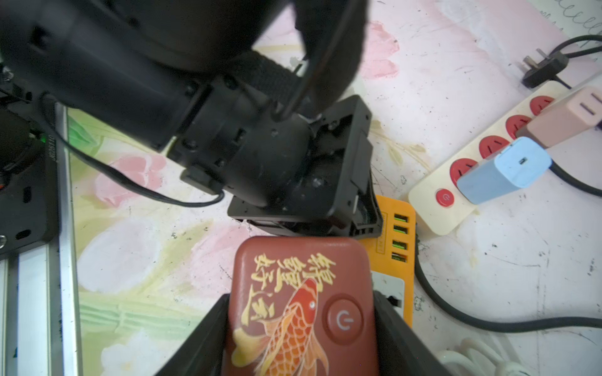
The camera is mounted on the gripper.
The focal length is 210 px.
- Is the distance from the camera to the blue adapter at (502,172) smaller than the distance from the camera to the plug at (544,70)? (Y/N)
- Y.
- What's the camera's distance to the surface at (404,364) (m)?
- Depth: 0.058 meters.
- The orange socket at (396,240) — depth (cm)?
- Depth: 17.6 centimeters.
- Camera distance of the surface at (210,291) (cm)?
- The surface at (210,291) sits about 18.2 centimeters away.
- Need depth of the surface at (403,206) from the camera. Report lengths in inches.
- I'd say 7.3 inches.
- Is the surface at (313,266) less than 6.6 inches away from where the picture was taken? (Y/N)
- Y.
